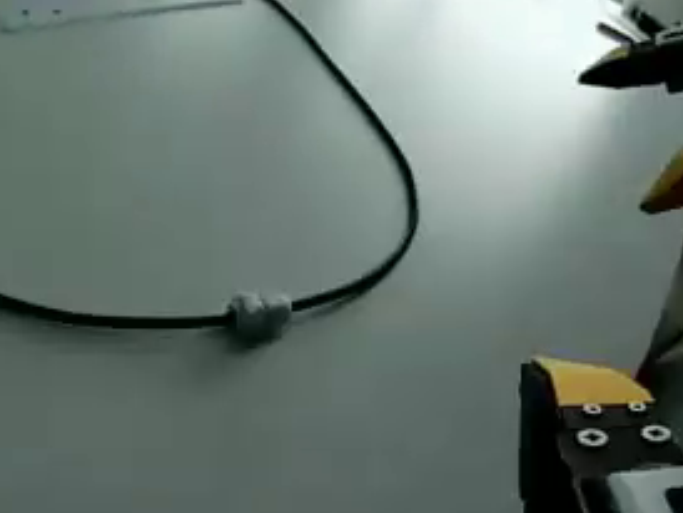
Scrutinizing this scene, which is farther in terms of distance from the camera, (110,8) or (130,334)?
(110,8)

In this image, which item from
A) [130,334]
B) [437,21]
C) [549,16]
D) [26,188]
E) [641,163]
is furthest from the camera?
[549,16]

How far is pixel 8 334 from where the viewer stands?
0.226 metres

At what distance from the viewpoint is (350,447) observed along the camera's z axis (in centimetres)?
25.9

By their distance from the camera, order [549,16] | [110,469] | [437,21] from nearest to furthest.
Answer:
[110,469], [437,21], [549,16]

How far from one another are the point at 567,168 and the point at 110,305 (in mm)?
470

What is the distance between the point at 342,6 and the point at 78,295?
1.822 feet

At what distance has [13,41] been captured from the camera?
381 millimetres

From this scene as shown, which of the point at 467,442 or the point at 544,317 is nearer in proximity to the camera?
the point at 467,442

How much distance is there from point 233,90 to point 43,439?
33.0 centimetres

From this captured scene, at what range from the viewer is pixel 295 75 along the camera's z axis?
1.588 ft

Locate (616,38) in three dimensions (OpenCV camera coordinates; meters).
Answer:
(0.718, -0.480, 1.114)

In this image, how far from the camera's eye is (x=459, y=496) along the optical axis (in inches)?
10.12

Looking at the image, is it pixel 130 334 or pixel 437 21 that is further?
pixel 437 21

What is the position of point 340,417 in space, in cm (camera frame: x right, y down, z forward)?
(0.2, 8.4, 26.9)

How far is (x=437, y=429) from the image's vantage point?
0.924 feet

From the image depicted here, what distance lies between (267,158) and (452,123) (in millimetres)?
220

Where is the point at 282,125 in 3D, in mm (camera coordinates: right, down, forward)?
(-47, -107, 422)

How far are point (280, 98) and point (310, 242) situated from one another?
6.69 inches

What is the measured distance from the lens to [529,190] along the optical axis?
1.560ft

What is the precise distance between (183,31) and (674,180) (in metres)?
0.463

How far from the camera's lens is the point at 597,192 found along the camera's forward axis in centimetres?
52.0

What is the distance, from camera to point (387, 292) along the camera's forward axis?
338 mm
